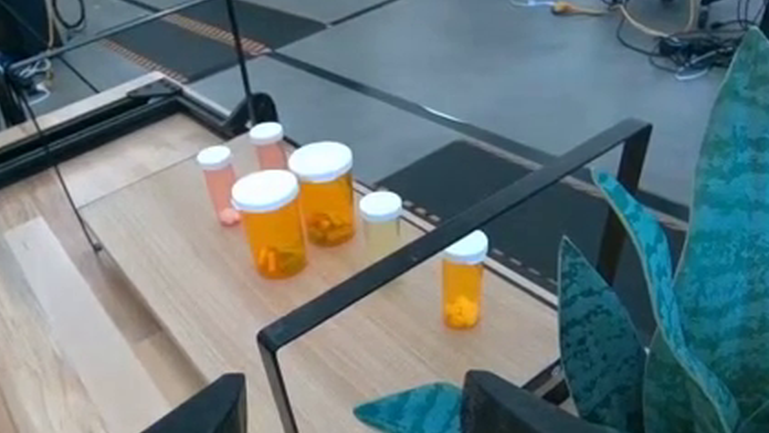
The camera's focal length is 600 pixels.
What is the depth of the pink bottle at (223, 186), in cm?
49.5
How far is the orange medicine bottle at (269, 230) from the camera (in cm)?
42.1
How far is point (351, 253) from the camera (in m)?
0.439
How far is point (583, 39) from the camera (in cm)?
290.2
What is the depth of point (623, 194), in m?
0.148
